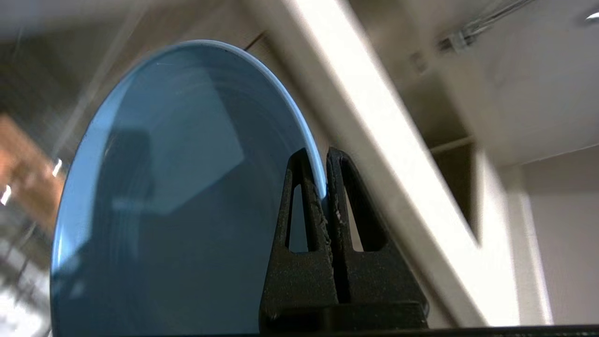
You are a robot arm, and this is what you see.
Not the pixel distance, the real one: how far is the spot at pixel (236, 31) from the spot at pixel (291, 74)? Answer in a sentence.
The distance of the spot at pixel (236, 31) from the spot at pixel (291, 74) is about 75 mm.
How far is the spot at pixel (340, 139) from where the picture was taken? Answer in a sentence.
The camera depth at the spot at pixel (340, 139) is 358 mm.
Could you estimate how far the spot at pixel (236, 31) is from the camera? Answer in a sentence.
The depth of the spot at pixel (236, 31) is 326 mm.
